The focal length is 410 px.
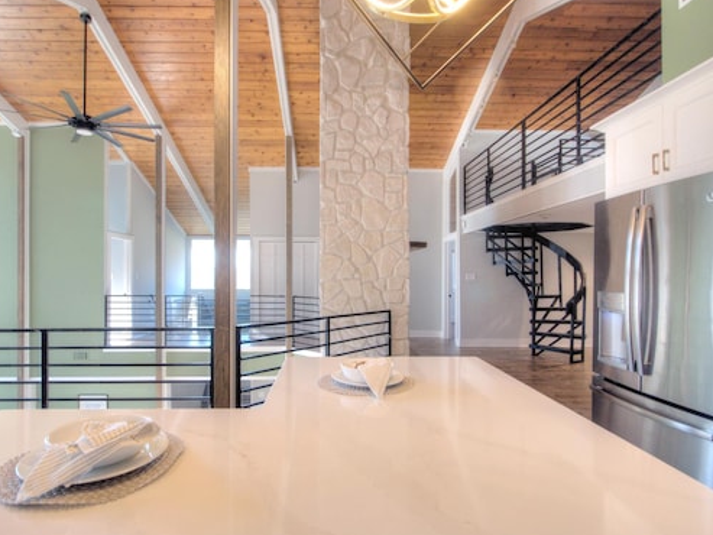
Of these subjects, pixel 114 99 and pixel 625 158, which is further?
pixel 114 99

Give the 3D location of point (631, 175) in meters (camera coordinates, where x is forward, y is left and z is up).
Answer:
(2.51, -1.66, 0.56)

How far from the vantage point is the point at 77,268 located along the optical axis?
20.7 feet

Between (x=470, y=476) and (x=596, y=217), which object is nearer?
(x=470, y=476)

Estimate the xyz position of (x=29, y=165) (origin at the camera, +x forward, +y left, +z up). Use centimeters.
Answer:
(616, 513, 160)

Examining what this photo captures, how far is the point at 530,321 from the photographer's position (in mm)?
6889

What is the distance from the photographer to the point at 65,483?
0.68 metres

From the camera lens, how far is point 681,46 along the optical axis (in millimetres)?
2710

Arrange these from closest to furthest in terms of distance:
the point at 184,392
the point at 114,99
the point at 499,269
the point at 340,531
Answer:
the point at 340,531, the point at 114,99, the point at 499,269, the point at 184,392

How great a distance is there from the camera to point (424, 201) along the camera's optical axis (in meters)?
7.97

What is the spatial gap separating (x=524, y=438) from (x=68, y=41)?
6361 mm

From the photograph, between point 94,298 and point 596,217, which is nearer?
point 596,217

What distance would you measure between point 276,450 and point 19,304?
7112 millimetres

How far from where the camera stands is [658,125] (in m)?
2.27

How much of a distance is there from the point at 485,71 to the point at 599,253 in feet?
12.7

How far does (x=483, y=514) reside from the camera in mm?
648

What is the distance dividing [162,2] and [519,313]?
676 centimetres

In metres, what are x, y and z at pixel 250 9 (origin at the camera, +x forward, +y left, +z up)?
(4.68, 1.25, 3.03)

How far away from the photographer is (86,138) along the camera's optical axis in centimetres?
641

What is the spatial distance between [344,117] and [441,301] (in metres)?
4.72

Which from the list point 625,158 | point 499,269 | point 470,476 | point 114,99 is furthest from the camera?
point 499,269

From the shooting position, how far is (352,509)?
657mm

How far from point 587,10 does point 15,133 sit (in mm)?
8039
